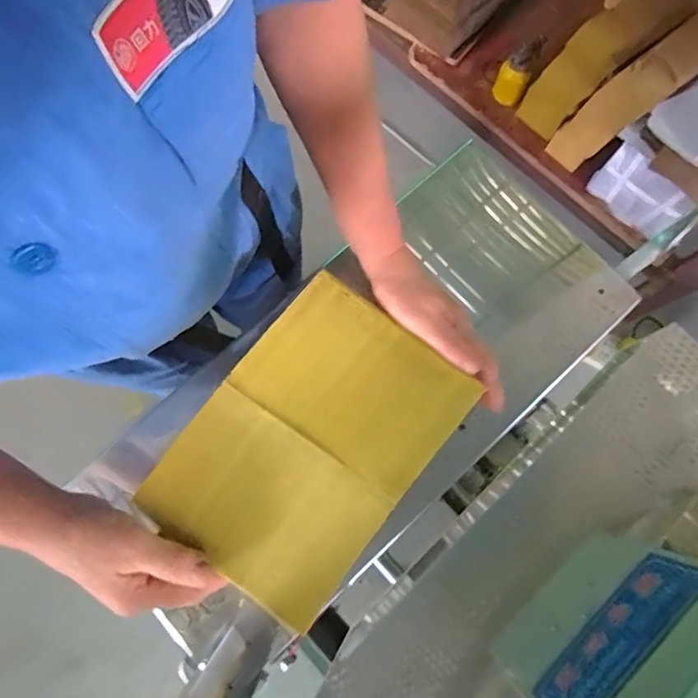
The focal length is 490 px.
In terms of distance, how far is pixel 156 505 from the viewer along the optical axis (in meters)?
0.354

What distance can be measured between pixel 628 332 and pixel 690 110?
63.0 cm

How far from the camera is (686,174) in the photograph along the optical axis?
2.517 ft

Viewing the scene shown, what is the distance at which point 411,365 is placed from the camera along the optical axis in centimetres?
38.0

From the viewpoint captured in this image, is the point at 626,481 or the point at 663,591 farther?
the point at 626,481

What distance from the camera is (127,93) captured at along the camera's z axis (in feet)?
0.590

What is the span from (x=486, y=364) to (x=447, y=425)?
0.057m

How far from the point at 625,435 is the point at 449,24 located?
0.907 meters

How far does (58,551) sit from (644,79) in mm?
991

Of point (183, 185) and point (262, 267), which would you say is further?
point (262, 267)

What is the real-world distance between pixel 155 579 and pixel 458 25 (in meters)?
1.076

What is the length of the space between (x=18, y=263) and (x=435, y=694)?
1037mm

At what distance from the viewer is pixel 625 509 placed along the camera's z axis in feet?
3.205

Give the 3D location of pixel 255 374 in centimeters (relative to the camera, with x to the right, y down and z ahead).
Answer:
(-7.3, 2.0, 38.0)

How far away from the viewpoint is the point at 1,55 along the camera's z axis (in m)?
0.146

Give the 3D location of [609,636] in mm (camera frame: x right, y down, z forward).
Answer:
(305, 337, 570)

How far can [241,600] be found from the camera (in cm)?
45.1

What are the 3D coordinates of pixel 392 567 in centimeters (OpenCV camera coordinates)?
(5.7, 29.0, 64.5)

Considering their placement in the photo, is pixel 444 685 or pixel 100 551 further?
pixel 444 685

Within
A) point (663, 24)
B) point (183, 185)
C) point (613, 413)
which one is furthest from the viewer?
point (613, 413)

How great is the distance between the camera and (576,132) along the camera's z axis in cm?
94.4

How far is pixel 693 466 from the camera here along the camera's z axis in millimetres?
910

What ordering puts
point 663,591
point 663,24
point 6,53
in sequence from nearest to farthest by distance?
point 6,53
point 663,591
point 663,24
